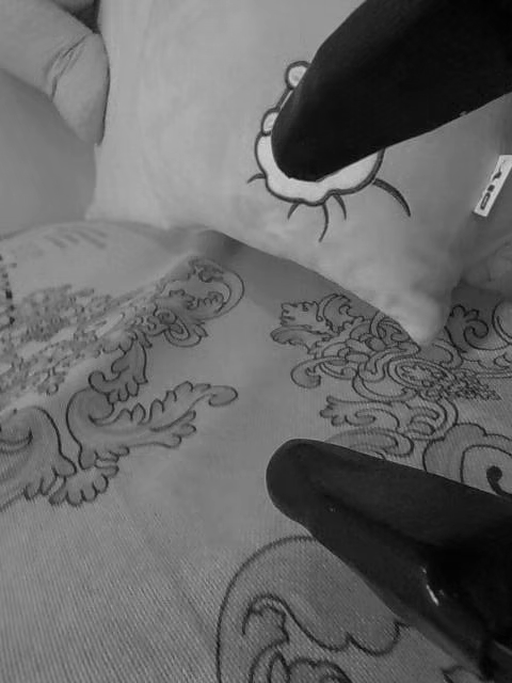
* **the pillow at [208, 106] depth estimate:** 12.0 inches
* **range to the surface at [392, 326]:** 10.5 inches
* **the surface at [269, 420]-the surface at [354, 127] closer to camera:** The surface at [354, 127]
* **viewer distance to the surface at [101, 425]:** 8.6 inches
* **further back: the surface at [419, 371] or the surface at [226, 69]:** The surface at [226, 69]
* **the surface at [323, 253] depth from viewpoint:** 10.3 inches
